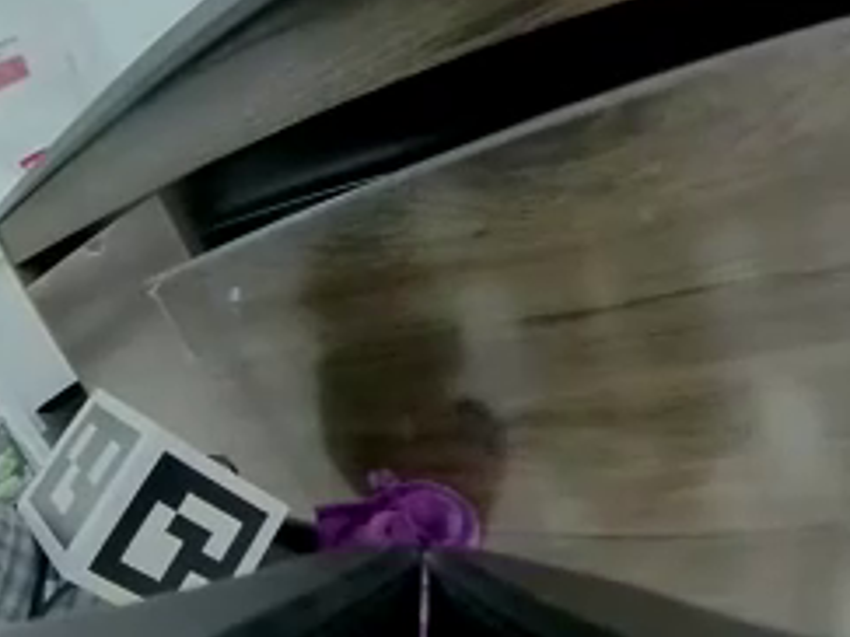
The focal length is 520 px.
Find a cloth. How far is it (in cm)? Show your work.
Pixel: (404, 516)
Edge pixels: (316, 509), (477, 515)
Size in the image = √((477 − 316)² + (515 − 509)²) = 161 px
Real size ≈ 8.8 cm
Distance = focal length × real size ÷ size in the image = 520 × 8.8 ÷ 161 = 28.4 cm
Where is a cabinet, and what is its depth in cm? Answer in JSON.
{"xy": [655, 271], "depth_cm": 18.3}
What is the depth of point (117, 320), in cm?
45.2
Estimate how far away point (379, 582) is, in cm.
9.0
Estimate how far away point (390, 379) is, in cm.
26.3
